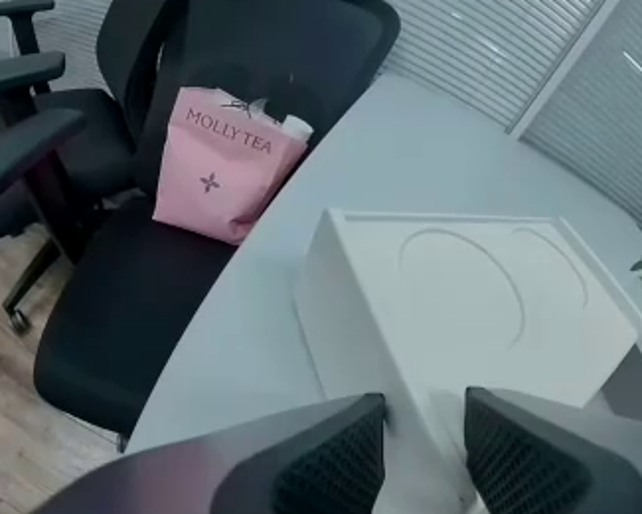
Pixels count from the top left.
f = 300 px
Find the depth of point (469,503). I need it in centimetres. It's 8.2 cm away.
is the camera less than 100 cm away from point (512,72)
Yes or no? yes
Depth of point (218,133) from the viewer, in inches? Depth: 20.5 in.
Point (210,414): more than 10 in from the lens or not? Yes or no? no
